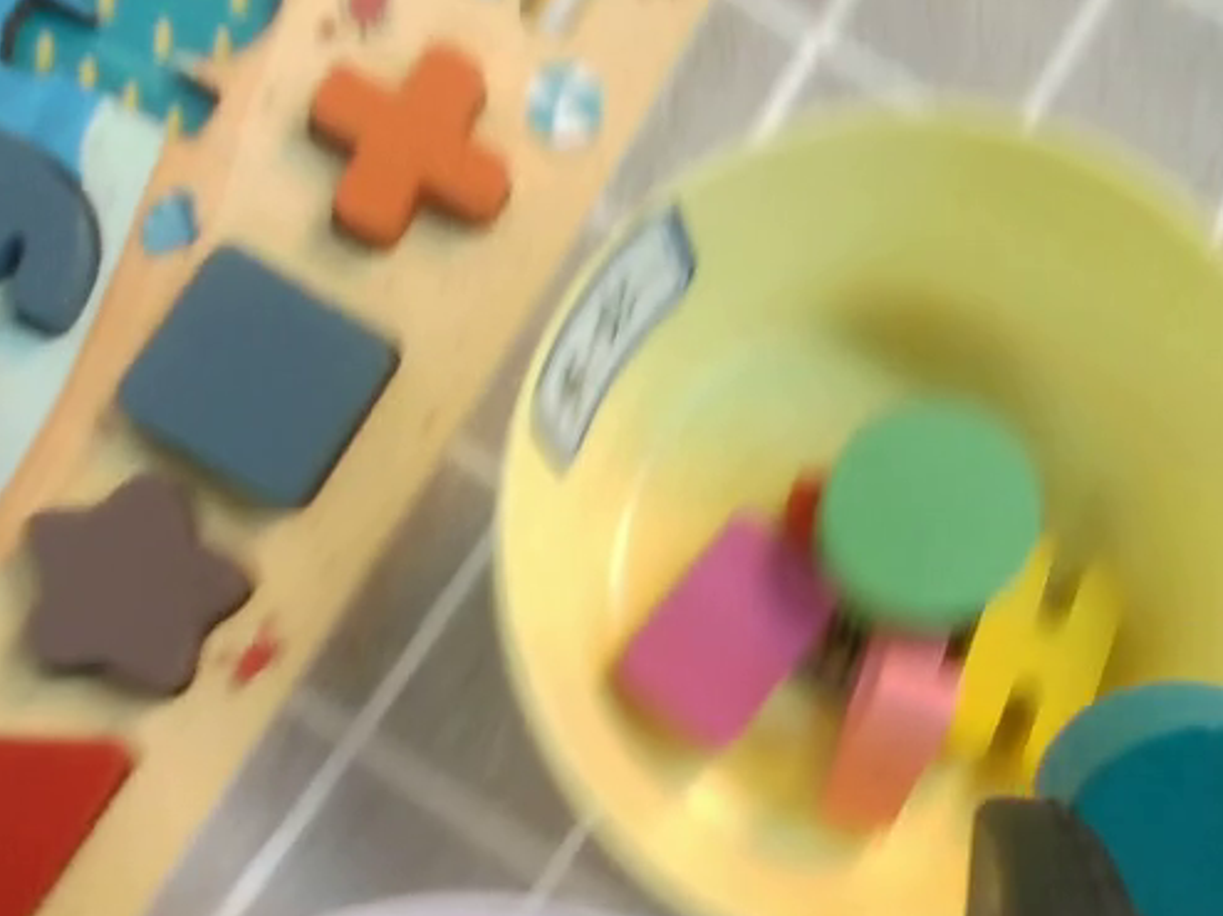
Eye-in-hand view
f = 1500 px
Query: Does the green disc @ x=929, y=511 surpass 8.2cm in width?
Options: No | Yes
Result: No
Query: Between the green disc @ x=929, y=511 and the yellow bowl @ x=1174, y=293, what's the distance?
Options: 5.2cm | 9.7cm
Result: 5.2cm
